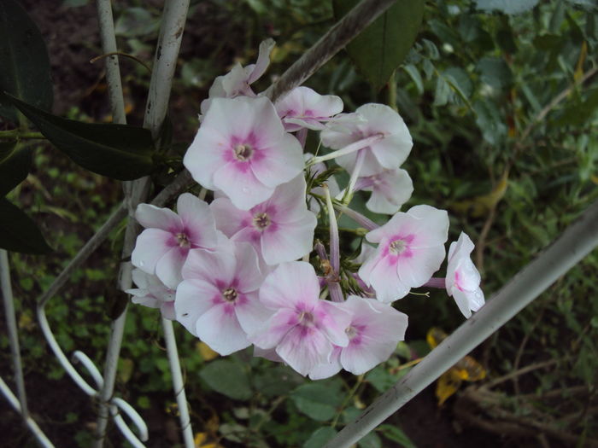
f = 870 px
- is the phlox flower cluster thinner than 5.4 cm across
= nope
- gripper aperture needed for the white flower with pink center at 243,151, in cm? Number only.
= 3.0
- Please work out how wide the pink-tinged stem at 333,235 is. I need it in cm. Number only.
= 0.2
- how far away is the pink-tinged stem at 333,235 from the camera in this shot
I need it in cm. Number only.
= 26.2
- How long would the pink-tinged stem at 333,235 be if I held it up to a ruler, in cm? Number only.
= 2.7
